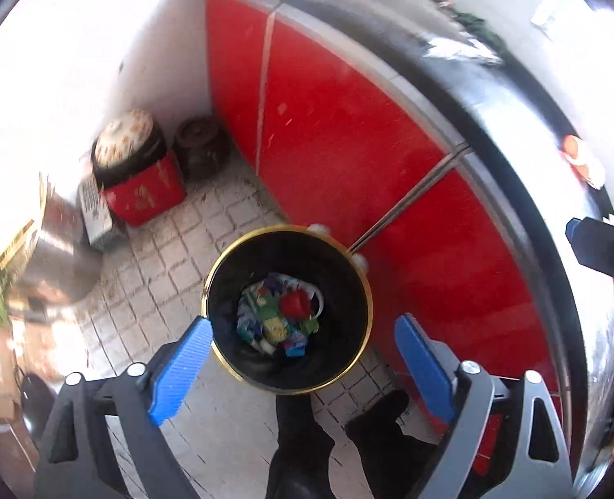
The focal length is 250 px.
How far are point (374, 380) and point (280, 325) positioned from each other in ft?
1.731

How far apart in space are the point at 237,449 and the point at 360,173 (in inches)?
35.34

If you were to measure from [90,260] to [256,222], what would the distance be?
65.4cm

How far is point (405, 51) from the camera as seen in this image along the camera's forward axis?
0.164m

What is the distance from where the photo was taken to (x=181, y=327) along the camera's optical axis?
73.5 centimetres

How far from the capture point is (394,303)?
0.508 meters

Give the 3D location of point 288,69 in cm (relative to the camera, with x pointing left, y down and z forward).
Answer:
(3.1, -32.3, 36.6)

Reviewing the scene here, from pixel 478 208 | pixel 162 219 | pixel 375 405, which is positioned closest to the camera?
pixel 478 208

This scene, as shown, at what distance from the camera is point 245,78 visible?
504mm

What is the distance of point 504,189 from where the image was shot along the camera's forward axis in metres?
0.163

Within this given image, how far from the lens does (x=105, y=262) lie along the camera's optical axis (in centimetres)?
73.2

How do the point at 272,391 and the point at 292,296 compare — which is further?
the point at 292,296

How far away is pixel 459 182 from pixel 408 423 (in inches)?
36.24

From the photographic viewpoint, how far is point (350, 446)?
2.283ft

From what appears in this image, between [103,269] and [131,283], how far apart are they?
15.4 cm

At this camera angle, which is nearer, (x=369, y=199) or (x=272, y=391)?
(x=272, y=391)

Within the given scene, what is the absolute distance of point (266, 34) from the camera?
342 millimetres

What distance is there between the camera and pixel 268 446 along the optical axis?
649mm

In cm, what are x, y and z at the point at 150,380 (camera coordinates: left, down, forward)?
(5.2, 4.4, 6.3)

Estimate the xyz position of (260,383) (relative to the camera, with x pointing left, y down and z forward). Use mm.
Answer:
(61, 177, 292)

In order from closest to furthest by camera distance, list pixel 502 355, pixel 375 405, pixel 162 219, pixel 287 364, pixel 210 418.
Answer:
pixel 502 355
pixel 287 364
pixel 210 418
pixel 375 405
pixel 162 219

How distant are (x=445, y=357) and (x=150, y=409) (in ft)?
0.329
